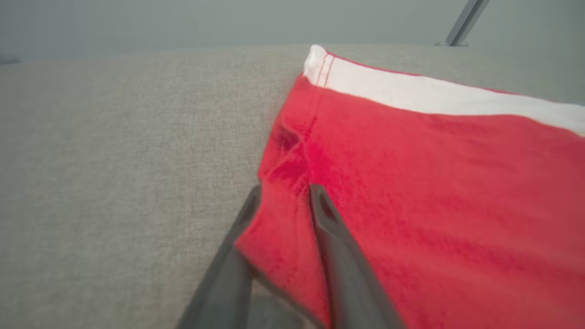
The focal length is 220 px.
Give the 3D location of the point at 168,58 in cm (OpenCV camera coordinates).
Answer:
(-8.6, -8.0, 15.1)

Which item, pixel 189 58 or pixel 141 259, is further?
pixel 189 58

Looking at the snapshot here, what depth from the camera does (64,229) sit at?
0.08 m

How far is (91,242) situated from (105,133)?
0.06 m

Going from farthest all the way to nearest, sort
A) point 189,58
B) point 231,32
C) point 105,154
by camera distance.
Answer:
1. point 231,32
2. point 189,58
3. point 105,154

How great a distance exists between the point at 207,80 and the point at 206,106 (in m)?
0.03

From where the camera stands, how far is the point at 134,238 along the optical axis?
0.08 m

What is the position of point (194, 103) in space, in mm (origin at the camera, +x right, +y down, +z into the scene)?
(-55, -40, 123)

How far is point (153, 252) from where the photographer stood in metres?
0.08

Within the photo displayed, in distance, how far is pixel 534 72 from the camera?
0.18m

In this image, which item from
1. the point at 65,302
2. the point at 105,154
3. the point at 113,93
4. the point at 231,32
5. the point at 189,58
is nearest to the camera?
the point at 65,302

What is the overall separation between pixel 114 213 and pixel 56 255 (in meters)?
0.02

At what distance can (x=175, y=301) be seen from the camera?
71 mm

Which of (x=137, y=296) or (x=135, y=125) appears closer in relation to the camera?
(x=137, y=296)

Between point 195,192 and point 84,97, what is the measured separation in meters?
0.10

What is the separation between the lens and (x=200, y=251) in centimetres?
8.0

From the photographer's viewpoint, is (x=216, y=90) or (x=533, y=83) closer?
(x=216, y=90)

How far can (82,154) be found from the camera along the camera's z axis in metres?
0.10

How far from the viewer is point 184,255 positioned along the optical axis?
0.08 meters

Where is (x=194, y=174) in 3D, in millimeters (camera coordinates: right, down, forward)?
(-43, 0, 97)

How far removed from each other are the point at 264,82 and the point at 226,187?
0.08 meters

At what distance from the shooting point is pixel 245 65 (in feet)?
0.49

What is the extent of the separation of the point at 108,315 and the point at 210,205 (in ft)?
0.15
